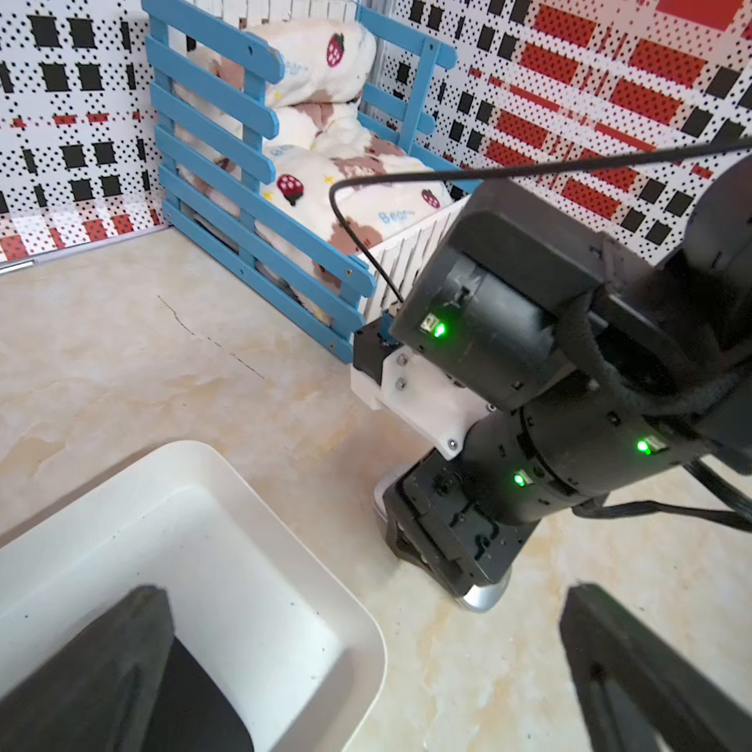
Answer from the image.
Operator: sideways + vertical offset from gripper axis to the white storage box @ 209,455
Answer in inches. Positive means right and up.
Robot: [-4.0, -3.5]
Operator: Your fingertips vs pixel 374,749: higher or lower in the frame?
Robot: higher
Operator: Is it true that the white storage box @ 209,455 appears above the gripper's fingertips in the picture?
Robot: yes
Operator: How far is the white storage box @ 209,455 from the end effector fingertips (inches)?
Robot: 8.4
